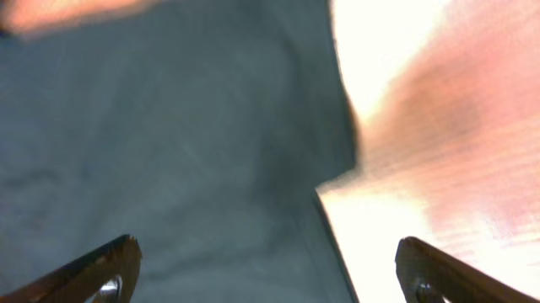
What's the straight-line gap from fingertip to the dark cloth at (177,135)? (in mm)
=> Something like 148 millimetres.
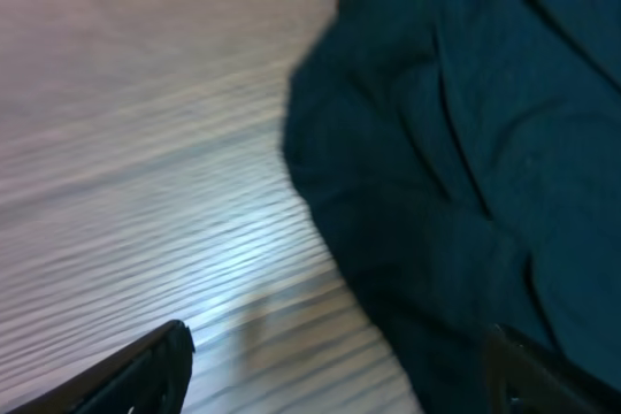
What's the straight-line gap from fingertip to the dark cloth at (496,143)? (in mm)
=> Something like 168 millimetres.
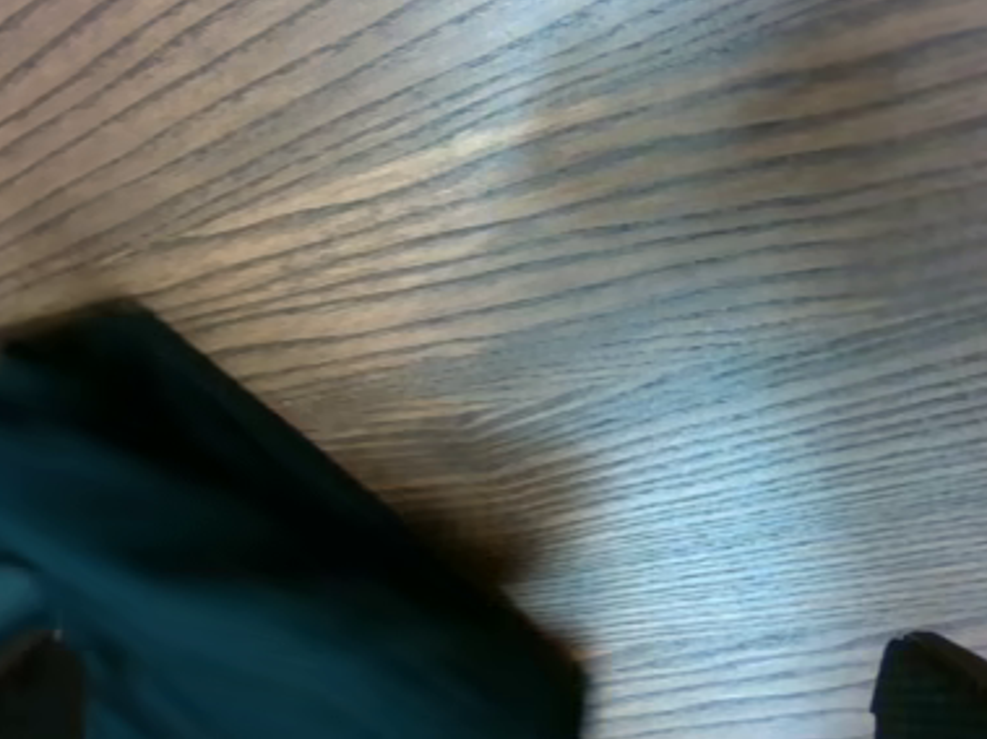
What's the straight-line gap from fingertip to the dark cloth at (305,659)? (in mm)
=> Something like 171 millimetres.
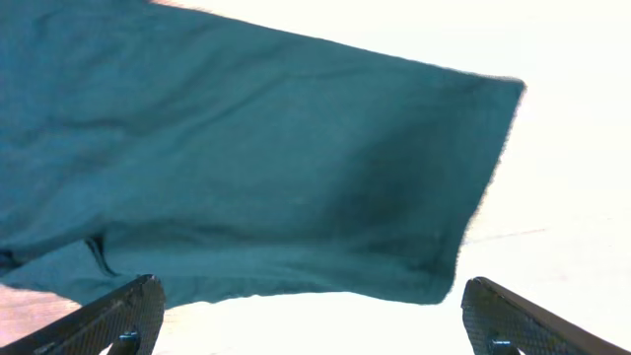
What's the straight-line gap from fingertip to the dark cloth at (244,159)? (in mm)
=> Something like 266 millimetres.
